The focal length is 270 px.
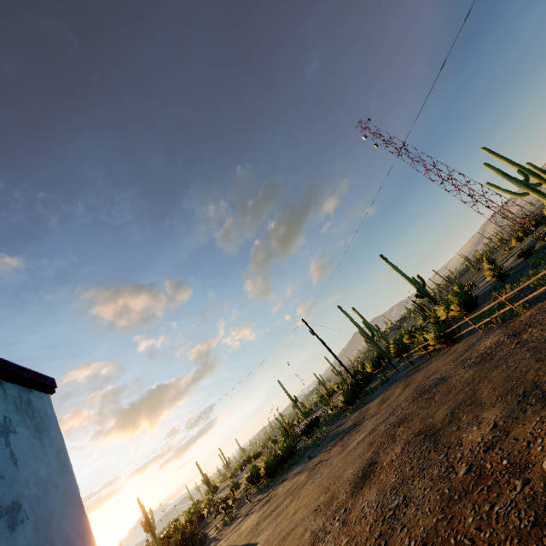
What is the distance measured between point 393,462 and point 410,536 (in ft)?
9.49

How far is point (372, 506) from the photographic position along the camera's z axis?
5656mm

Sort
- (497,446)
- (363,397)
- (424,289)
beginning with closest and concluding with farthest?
(497,446)
(363,397)
(424,289)

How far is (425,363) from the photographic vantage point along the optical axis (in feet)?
56.1

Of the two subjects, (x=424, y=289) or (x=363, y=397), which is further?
(x=424, y=289)

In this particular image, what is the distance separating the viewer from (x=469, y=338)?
13773 millimetres

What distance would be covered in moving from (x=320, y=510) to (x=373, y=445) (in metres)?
2.66

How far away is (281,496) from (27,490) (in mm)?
14817

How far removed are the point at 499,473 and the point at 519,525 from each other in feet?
3.28

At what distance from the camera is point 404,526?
14.2 feet

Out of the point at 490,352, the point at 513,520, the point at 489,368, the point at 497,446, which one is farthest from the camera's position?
the point at 490,352

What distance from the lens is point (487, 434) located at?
4.74m

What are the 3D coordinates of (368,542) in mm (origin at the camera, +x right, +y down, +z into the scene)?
(1633, 4622, 4688)

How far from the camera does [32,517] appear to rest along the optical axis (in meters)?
2.77

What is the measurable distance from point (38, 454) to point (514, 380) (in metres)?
8.42

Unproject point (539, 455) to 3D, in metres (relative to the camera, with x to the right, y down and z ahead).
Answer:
(3.39, 2.32, 3.47)

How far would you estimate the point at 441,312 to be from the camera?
2405 centimetres

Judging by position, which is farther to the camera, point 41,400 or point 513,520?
point 41,400

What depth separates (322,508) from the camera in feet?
25.7

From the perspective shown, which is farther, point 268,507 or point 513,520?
point 268,507

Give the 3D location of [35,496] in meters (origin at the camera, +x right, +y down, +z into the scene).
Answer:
(-2.56, 2.40, 2.94)

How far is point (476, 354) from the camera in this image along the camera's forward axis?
9992 mm

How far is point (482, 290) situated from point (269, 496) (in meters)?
26.1
